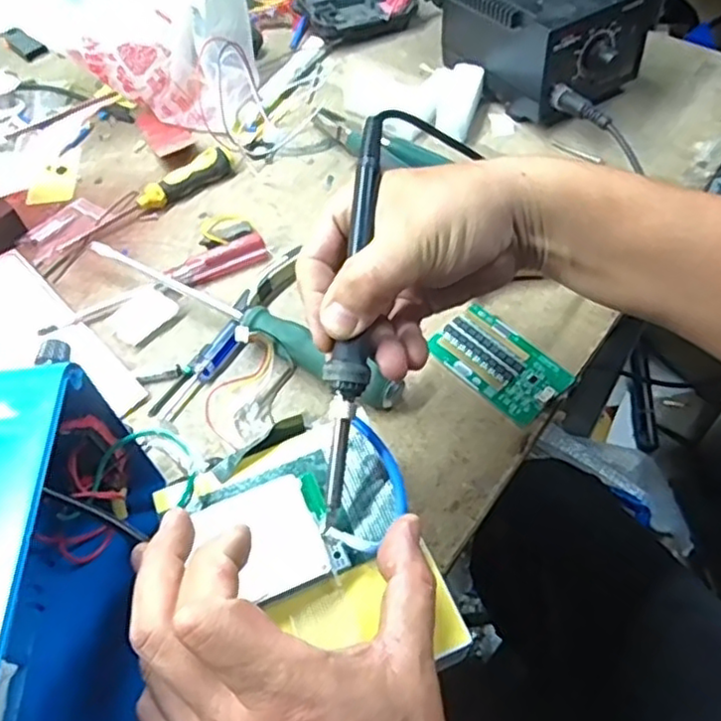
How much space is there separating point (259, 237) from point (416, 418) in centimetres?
19.4

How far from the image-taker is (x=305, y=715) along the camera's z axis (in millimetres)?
240

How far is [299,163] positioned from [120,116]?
0.617ft

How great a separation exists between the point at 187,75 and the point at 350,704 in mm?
521

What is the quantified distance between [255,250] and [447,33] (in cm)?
28.4

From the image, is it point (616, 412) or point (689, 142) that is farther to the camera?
point (616, 412)

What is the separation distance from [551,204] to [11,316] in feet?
1.288

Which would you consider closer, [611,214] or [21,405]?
[21,405]

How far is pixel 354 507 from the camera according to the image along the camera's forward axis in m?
0.337

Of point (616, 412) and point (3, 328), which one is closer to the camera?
point (3, 328)

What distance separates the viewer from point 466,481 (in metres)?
0.409

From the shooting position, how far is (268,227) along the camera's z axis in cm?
54.0

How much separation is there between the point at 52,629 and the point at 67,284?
10.33 inches

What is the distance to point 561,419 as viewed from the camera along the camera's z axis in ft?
3.685

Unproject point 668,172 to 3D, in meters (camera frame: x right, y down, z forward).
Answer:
(0.250, -0.152, 0.545)

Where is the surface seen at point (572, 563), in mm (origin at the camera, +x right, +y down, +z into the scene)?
(181, 173, 574)

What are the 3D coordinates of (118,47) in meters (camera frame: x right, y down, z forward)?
(-0.194, -0.252, 0.541)

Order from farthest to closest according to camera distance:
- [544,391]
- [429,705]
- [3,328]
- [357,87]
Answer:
[357,87] > [3,328] > [544,391] > [429,705]

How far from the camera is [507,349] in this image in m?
0.454

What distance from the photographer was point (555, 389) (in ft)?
1.420

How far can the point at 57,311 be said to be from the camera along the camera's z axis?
1.623 ft

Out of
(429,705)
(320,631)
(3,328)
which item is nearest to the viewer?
(429,705)

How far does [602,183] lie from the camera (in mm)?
326
